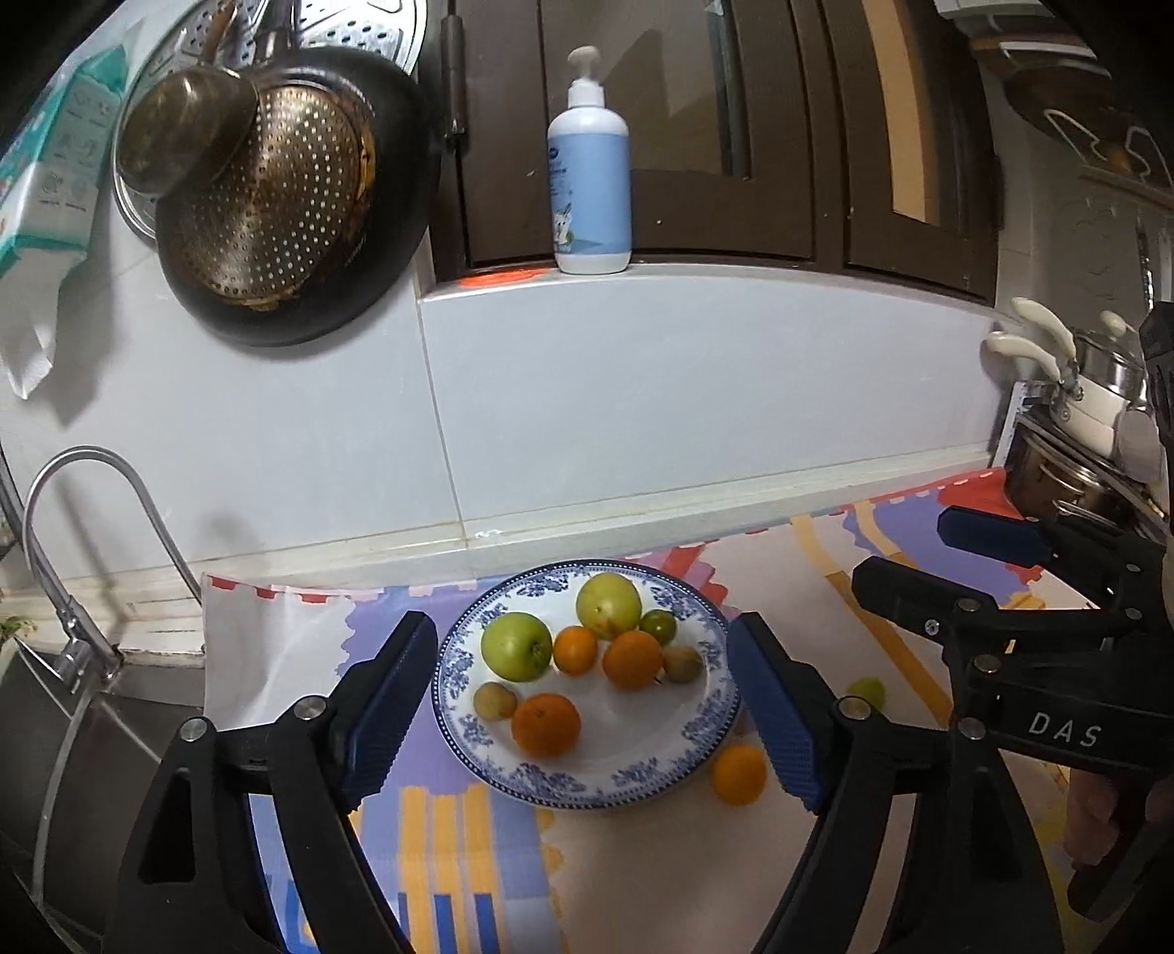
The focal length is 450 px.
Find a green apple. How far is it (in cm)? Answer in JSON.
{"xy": [515, 643], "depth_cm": 28.3}
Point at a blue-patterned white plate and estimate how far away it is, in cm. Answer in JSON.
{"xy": [642, 740], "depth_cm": 25.5}
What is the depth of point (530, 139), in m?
0.279
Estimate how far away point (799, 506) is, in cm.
41.8
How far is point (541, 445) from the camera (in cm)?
35.3
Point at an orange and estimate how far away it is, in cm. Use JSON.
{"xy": [544, 726], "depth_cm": 23.9}
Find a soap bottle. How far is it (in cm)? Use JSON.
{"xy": [588, 137], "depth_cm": 23.7}
